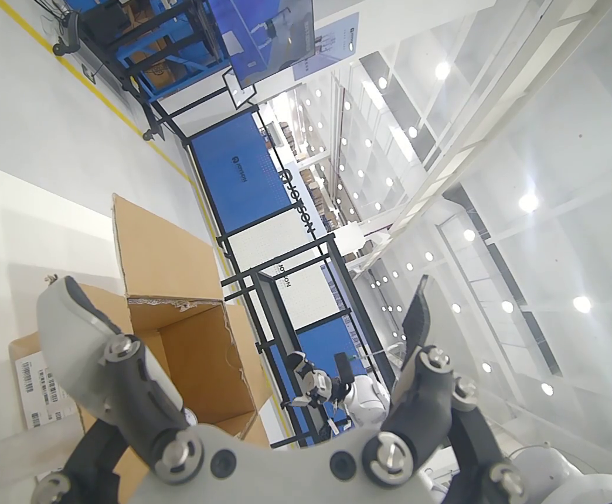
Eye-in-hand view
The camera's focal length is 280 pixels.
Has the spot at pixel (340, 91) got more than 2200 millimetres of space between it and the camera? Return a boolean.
true
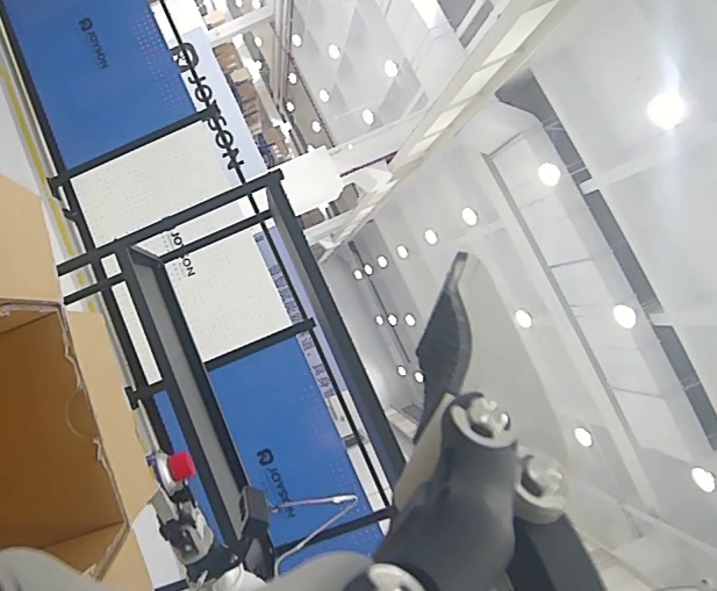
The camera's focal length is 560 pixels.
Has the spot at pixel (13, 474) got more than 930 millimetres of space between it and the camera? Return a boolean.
false
